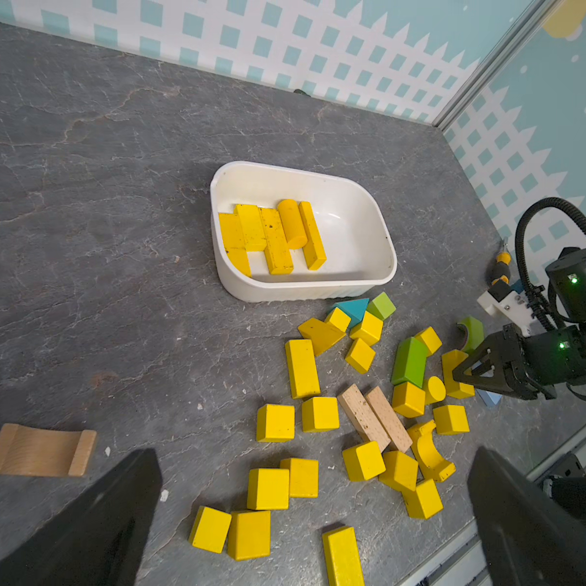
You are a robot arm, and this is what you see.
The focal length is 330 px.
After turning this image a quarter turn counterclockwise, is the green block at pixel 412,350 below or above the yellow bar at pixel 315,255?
Above
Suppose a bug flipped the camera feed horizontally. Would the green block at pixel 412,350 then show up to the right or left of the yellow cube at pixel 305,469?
Left
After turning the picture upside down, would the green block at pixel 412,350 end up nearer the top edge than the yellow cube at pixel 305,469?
No
